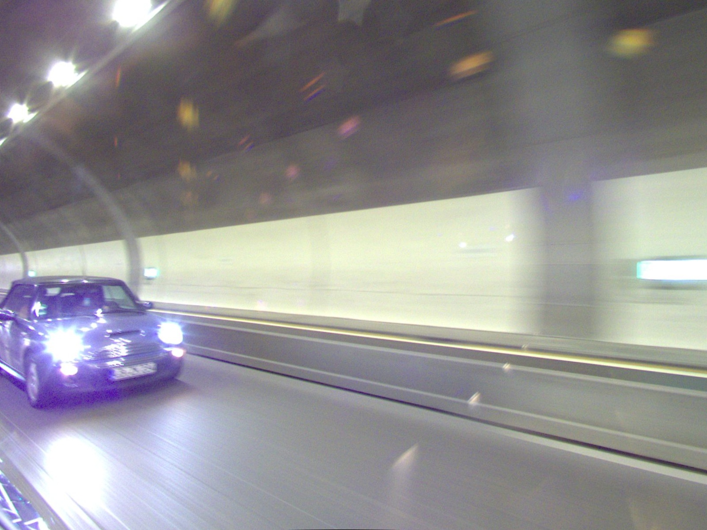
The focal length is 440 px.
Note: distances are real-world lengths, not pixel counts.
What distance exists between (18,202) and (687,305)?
33.3 m

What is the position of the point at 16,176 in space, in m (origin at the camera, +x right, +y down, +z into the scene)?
(-18.30, -4.66, 23.65)

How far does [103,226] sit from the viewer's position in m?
22.8

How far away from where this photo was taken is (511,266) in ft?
31.2

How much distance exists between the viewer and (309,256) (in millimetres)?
13590

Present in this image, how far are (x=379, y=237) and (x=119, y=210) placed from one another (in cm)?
1478

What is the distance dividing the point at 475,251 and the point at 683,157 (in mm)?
4074

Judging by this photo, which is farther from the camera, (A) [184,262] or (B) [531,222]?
(A) [184,262]

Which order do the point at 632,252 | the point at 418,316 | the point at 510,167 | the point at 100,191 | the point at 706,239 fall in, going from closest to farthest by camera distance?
1. the point at 706,239
2. the point at 632,252
3. the point at 510,167
4. the point at 418,316
5. the point at 100,191

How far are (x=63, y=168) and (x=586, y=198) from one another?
2172 centimetres

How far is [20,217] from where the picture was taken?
29.4 metres

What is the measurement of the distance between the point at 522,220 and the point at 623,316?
258 centimetres

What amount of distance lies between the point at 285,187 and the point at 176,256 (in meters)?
8.18

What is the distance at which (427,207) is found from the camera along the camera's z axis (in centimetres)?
1065

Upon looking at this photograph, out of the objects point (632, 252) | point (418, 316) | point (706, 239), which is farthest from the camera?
point (418, 316)

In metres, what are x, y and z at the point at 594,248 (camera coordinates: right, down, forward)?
(4.62, -0.30, 8.50)

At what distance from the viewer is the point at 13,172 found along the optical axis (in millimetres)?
23127

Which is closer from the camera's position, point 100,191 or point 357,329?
point 357,329

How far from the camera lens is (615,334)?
8.10m

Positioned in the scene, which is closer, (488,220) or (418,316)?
(488,220)

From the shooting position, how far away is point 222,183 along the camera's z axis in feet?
49.0

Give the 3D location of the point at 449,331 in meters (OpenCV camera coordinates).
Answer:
(2.08, 1.38, 9.56)

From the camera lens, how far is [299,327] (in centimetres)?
1072
